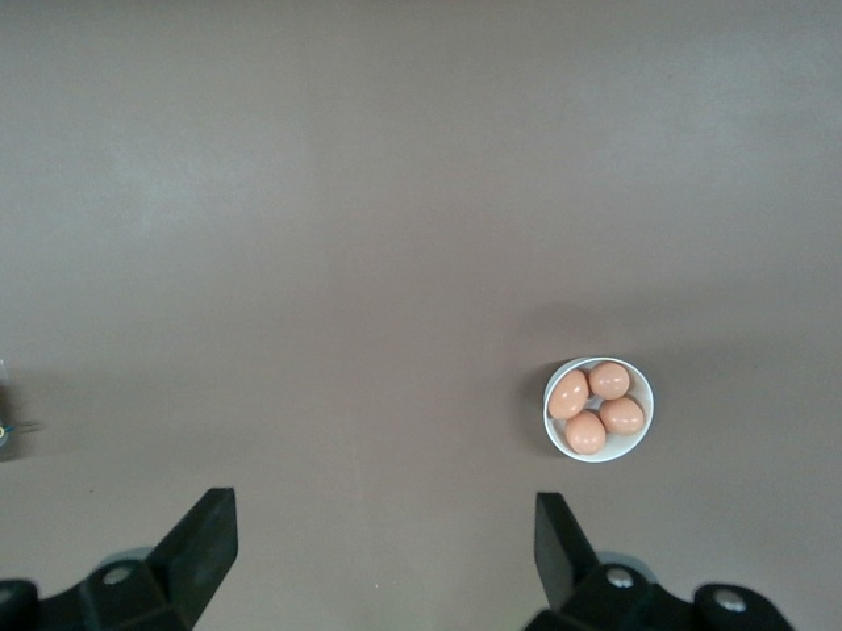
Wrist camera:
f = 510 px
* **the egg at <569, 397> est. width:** 5.4 centimetres.
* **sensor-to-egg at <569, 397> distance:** 53.9 centimetres.
